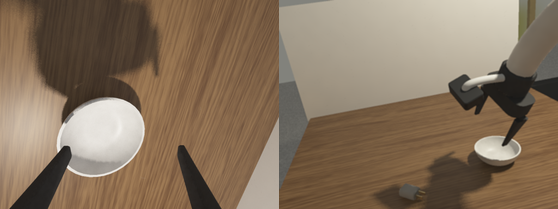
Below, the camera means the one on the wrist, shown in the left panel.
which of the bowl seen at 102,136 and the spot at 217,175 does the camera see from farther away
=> spot at 217,175
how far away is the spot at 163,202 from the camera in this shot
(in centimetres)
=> 34.1
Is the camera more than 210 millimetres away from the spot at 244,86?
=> yes
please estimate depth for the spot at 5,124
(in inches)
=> 6.9
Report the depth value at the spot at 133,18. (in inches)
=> 7.8
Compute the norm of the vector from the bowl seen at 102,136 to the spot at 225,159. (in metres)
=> 0.324
